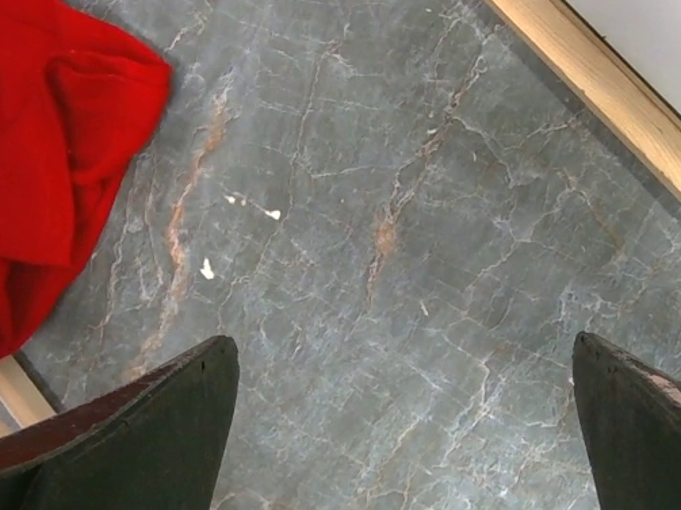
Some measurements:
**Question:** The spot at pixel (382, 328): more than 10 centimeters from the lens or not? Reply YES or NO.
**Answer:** YES

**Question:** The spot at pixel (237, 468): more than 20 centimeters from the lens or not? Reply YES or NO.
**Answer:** YES

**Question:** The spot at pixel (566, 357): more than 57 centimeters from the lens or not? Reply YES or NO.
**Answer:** NO

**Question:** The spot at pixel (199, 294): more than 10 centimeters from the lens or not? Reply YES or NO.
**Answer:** YES

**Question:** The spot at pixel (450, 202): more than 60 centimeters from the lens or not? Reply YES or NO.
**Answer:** NO

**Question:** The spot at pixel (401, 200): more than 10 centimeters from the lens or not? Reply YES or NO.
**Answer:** YES

